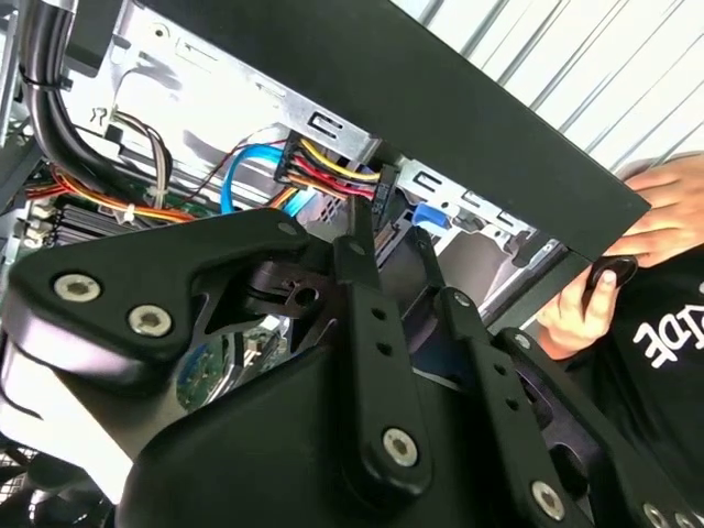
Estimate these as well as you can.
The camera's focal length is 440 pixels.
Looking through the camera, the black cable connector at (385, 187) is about sixteen centimetres away.
